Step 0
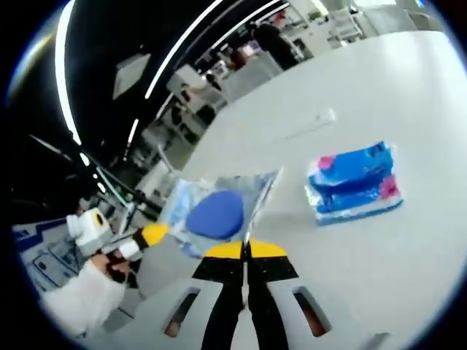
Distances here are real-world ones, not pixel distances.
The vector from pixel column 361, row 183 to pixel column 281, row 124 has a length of 0.30 metres.
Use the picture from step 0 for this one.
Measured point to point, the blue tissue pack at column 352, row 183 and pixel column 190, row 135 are 4.45 metres apart.
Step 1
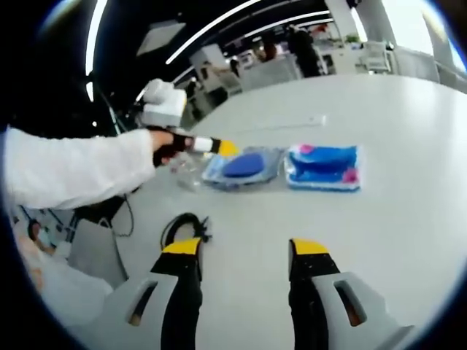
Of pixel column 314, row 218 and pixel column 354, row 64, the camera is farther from pixel column 354, row 64.
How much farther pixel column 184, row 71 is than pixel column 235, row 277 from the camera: 3.29 metres.
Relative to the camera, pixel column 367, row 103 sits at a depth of 0.33 metres.
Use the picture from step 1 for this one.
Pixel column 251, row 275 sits 0.17 metres from the camera.
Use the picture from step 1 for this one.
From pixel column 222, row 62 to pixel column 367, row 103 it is 3.79 metres.
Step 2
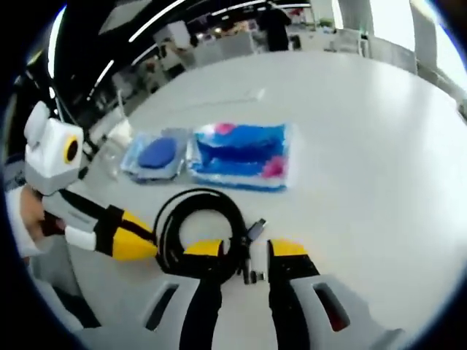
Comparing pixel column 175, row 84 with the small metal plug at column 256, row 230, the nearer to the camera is the small metal plug at column 256, row 230.
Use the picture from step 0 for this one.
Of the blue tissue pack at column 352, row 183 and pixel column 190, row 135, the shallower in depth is the blue tissue pack at column 352, row 183.
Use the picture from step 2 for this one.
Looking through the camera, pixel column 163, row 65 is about 2.29 metres away.
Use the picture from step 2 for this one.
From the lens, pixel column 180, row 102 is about 0.44 metres away.
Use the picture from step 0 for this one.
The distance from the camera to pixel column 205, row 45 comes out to 2.71 metres.
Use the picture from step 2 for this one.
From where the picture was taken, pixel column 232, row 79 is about 0.44 metres away.
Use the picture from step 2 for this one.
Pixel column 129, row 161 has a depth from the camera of 0.28 metres.
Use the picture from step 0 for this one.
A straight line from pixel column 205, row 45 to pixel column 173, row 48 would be 0.83 metres long.
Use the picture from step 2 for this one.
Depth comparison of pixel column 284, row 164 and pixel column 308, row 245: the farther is pixel column 284, row 164.
